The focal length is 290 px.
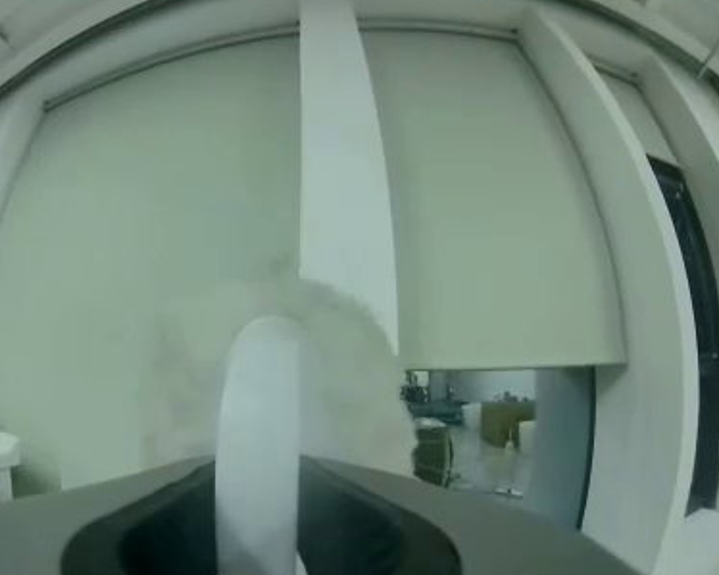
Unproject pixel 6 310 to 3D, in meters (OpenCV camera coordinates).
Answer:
(-1.519, 0.070, 0.676)

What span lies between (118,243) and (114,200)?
0.211 m

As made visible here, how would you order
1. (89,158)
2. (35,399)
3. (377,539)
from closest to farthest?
(377,539) < (35,399) < (89,158)

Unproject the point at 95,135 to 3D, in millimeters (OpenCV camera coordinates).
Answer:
(-1228, -802, 962)

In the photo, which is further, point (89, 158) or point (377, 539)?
point (89, 158)

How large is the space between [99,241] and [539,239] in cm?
159.7

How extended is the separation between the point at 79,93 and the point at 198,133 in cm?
105.0

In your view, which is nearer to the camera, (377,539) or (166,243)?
(377,539)

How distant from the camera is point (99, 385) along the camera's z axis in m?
0.680

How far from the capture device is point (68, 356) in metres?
0.692

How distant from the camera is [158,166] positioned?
3.063 ft

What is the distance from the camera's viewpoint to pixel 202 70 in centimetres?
109.2

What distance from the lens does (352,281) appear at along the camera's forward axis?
668mm

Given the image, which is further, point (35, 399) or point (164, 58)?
point (164, 58)

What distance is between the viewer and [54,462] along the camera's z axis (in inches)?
21.86

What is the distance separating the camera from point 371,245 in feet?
2.292

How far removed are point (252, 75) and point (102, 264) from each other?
1032 millimetres

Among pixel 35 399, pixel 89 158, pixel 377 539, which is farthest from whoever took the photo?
pixel 89 158

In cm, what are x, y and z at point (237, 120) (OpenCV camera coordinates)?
(-45.0, -68.4, 101.0)

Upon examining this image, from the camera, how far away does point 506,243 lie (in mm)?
933

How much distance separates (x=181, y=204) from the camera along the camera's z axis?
2.946ft

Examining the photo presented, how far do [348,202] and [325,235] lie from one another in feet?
0.351

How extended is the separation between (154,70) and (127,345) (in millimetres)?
1447
